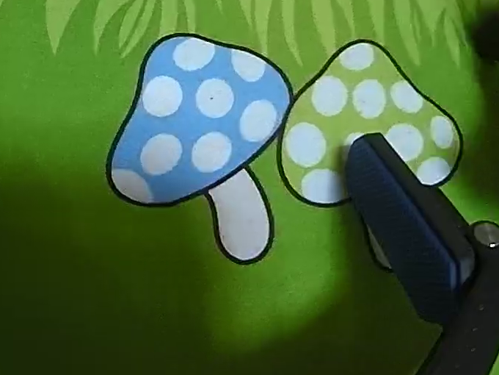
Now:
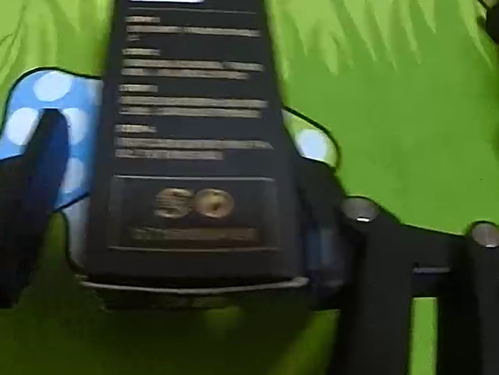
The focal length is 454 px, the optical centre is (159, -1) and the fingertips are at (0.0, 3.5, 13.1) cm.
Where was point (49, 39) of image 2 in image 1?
[186, 2]
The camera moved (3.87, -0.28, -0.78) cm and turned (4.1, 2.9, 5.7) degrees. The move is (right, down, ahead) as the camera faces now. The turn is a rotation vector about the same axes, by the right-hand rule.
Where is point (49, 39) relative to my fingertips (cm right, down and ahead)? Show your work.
Match in image 1: (186, 2)
Lens distortion: small
With the camera's turn undone = (186, 2) rotated by (-4.1, -2.9, -5.7) degrees = (165, 33)
Disparity in x = 165 - 49 = 116 px
Pixels from centre = 165 - 159 = 6 px
Depth = (focal length × move right - pixels from centre × move ahead) / disparity = (454 × 3.87 - 6 × (-0.78)) / 116 = (1756.98 - (-4.68)) / 116 = 1761.66 / 116 = 15.2 cm
Right of the camera = (x - centre x) × depth / focal length = (49 - 159) × 15.2 / 454 = -3.7 cm
Down from the camera = (y - centre y) × depth / focal length = (39 - (-1)) × 15.2 / 454 = 1.3 cm
Offset = (right, down, depth) - fingertips = (-3.7, 1.3, 15.2) - (0.0, 3.5, 13.1) = (-3.7, -2.2, 2.1) cm
Between the fingers? no
